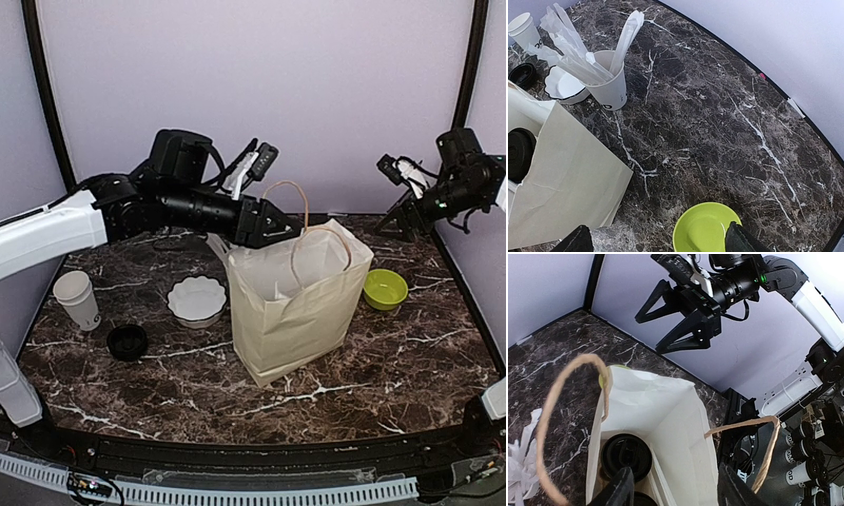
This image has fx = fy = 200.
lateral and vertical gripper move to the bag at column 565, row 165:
left: 72 millimetres, up: 7 millimetres
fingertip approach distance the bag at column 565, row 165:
55 millimetres
